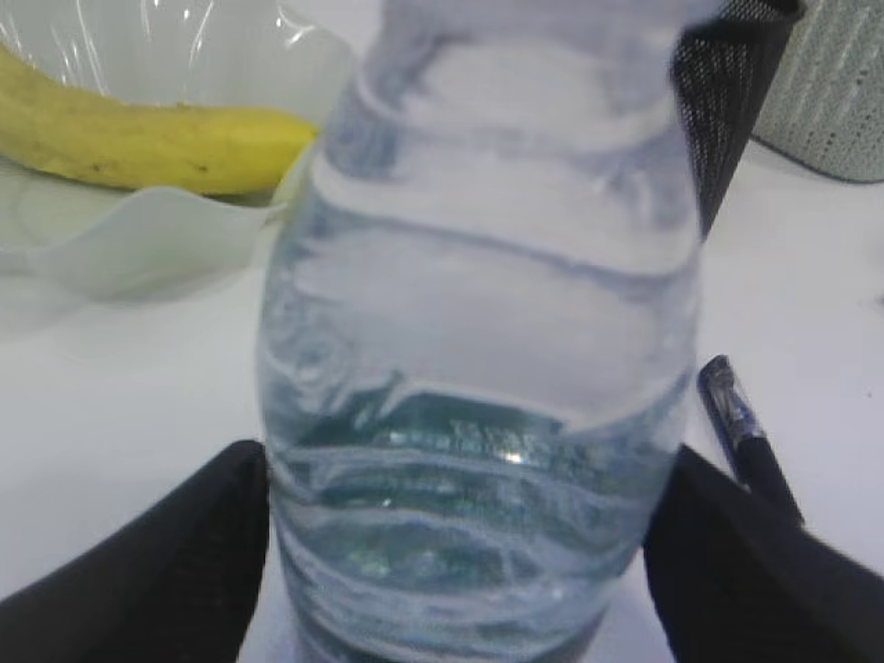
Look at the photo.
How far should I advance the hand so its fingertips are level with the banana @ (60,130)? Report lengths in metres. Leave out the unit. 0.196
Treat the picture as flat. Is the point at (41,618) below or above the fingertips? below
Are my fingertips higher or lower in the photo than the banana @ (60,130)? lower
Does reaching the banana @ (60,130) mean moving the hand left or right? left
